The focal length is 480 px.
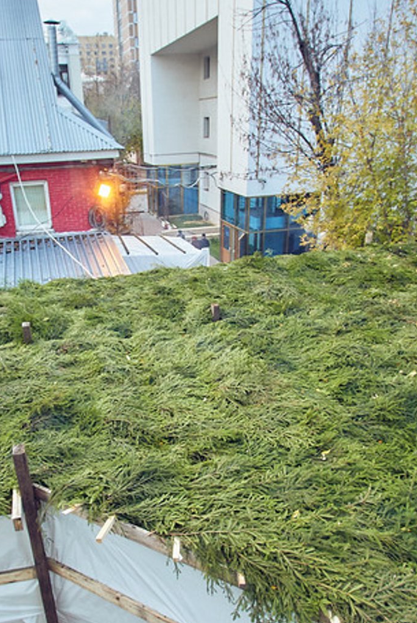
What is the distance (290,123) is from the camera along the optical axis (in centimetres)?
1351

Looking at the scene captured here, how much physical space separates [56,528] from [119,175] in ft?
50.8

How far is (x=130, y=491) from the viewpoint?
7.70 feet

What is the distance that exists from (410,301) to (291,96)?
1017 centimetres

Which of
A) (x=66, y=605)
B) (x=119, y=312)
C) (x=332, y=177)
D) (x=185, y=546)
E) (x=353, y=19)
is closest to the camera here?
(x=185, y=546)

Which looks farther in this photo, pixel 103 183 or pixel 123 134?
pixel 123 134

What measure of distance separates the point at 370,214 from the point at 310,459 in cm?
767

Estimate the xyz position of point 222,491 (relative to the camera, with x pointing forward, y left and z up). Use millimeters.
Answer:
(2393, -68, -923)

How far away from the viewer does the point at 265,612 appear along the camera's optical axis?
78.1 inches

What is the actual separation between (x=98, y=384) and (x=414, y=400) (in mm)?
2164

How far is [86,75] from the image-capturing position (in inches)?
1921

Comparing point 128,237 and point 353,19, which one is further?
point 353,19

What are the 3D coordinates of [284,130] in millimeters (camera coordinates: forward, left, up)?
(14166, -2016, 4896)

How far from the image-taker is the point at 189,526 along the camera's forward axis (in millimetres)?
2160

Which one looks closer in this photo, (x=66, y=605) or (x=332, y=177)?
(x=66, y=605)

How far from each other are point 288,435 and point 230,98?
1437 centimetres

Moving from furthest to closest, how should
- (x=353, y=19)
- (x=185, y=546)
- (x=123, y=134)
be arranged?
(x=123, y=134) > (x=353, y=19) > (x=185, y=546)

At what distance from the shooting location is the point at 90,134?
32.0ft

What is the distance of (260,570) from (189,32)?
64.2 ft

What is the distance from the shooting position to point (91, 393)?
3279 millimetres

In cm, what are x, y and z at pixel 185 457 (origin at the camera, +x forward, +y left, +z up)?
(266, 13, -83)

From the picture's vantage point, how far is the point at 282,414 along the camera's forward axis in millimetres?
3099

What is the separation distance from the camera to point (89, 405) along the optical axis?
3.14 meters
